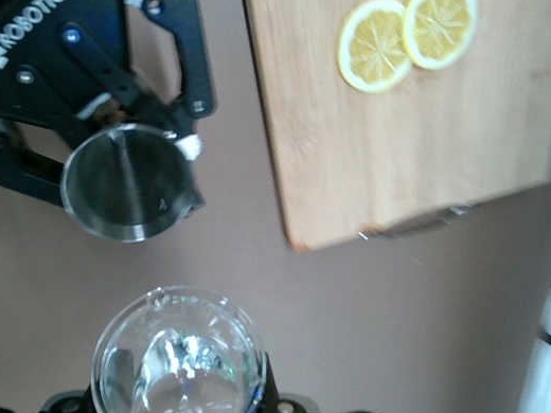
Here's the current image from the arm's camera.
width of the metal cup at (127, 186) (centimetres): 5
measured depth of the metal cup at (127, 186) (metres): 0.17
